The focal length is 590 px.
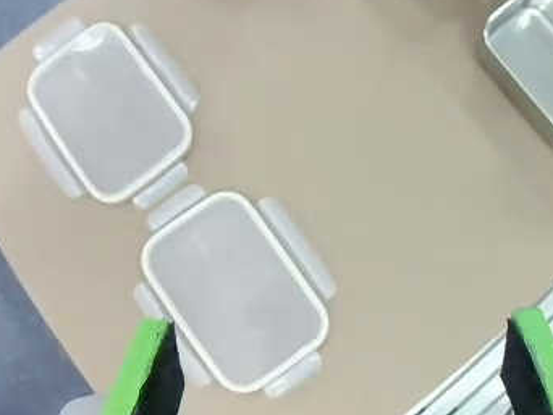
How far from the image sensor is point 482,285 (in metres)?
0.59

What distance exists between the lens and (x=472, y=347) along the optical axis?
22.99 inches

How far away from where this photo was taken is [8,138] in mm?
616

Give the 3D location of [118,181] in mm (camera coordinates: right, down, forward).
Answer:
(-166, -26, 604)

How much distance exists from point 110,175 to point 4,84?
0.18m

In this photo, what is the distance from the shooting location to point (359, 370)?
0.58m

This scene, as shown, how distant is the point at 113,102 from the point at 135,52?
0.06 metres

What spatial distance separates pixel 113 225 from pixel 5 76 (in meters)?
0.22

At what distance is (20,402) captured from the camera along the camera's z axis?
4.781ft

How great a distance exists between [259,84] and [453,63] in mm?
219

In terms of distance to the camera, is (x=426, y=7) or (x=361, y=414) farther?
(x=426, y=7)

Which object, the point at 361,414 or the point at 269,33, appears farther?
the point at 269,33

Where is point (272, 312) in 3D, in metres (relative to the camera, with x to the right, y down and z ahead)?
(-0.005, 0.107, 0.592)

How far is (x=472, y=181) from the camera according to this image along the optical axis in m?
0.61

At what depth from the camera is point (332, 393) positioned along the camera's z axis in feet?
1.91

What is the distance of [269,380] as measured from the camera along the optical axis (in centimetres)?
58.3
